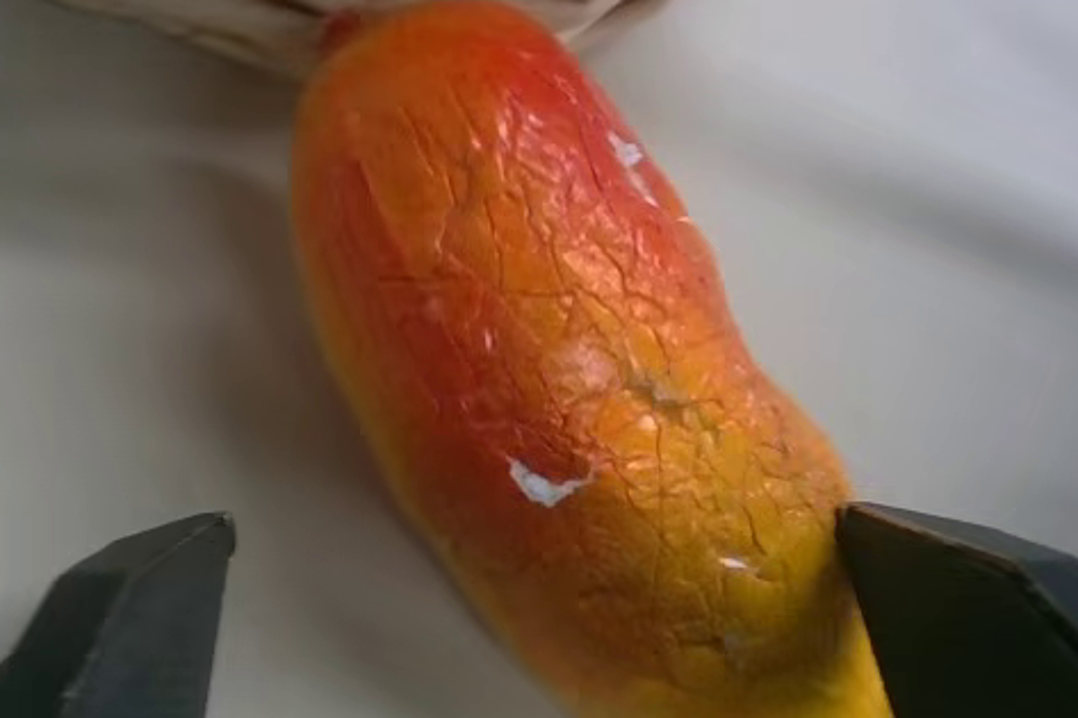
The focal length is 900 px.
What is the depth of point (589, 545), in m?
0.090
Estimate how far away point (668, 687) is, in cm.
9.2
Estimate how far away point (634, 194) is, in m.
0.097
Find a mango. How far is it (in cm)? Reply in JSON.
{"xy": [582, 406], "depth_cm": 8.9}
